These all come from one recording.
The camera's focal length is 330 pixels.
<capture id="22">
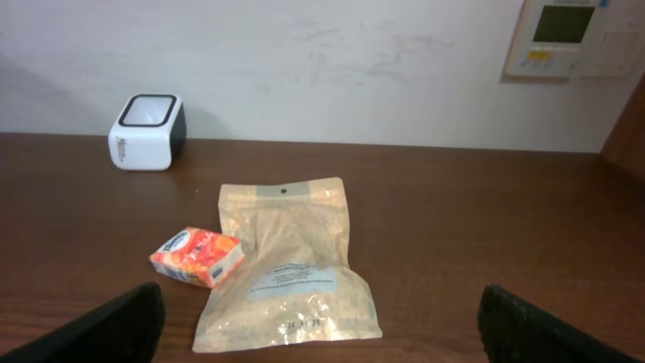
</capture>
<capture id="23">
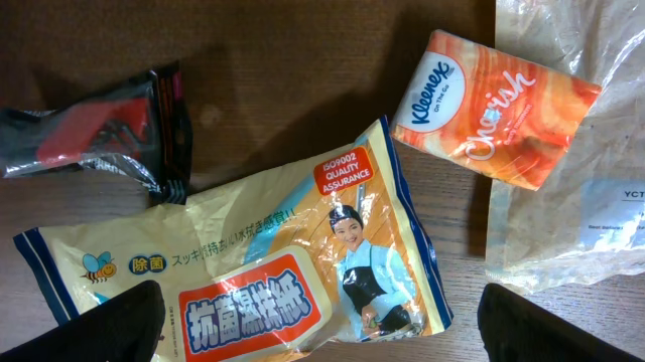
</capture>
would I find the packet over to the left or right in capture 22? left
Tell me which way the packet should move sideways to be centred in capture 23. left
